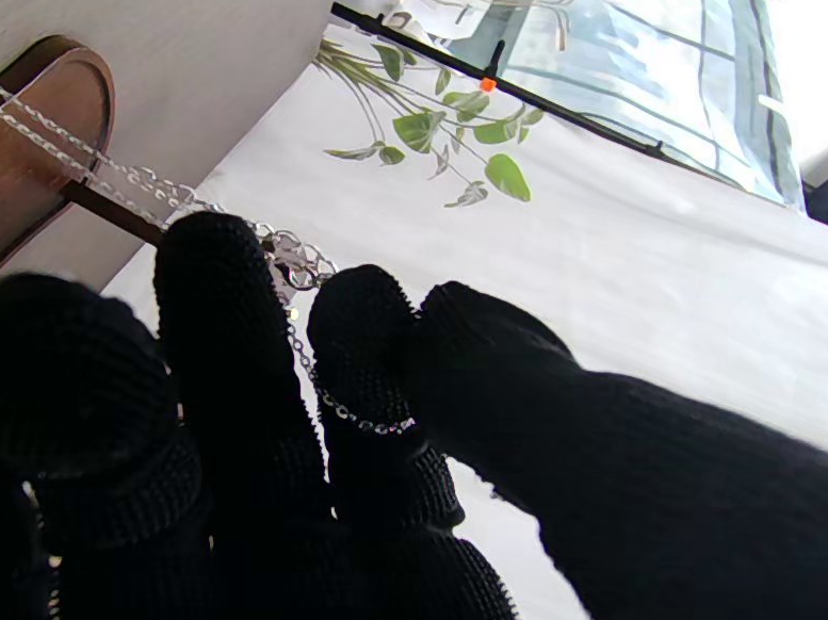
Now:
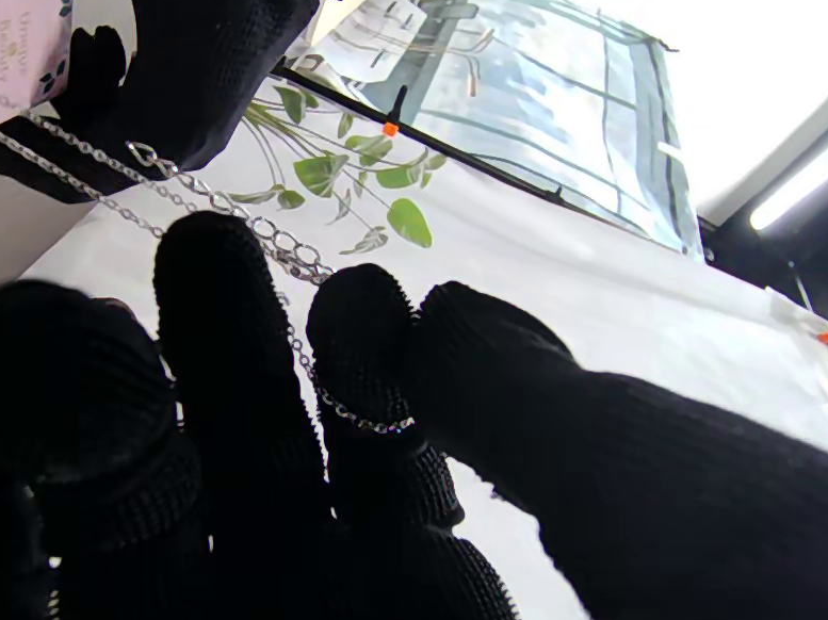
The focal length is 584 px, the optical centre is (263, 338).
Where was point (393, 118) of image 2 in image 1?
[490, 74]
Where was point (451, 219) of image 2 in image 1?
[548, 174]
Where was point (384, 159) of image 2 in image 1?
[481, 114]
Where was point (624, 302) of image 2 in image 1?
[728, 256]
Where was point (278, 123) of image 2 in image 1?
[377, 80]
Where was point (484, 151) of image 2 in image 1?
[576, 107]
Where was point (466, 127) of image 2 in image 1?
[556, 82]
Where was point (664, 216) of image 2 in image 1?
[764, 173]
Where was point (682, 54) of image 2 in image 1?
[785, 2]
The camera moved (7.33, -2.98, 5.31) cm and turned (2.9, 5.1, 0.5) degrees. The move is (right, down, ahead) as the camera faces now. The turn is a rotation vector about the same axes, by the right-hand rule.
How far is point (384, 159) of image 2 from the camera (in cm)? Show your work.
Same point in image 1: (481, 114)
Lens distortion: small
With the camera's turn undone = (481, 114) rotated by (-2.9, -5.1, -0.5) degrees = (419, 151)
Parallax in x = 419 − 384 = 35 px
Pixels from centre = 419 − 263 = 156 px
Depth = (focal length × move right − pixels from centre × move ahead) / parallax = (584 × 7.33 − 156 × 5.31) / 35 = (4280.72 − 828.36) / 35 = 3452.36 / 35 = 98.6 cm
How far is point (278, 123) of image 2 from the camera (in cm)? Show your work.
Same point in image 1: (377, 80)
Lens distortion: small
With the camera's turn undone = (377, 80) rotated by (-2.9, -5.1, -0.5) degrees = (320, 117)
Parallax in x = 320 − 278 = 42 px
Pixels from centre = 320 − 263 = 57 px
Depth = (focal length × move right − pixels from centre × move ahead) / parallax = (584 × 7.33 − 57 × 5.31) / 42 = (4280.72 − 302.67) / 42 = 3978.05 / 42 = 94.7 cm
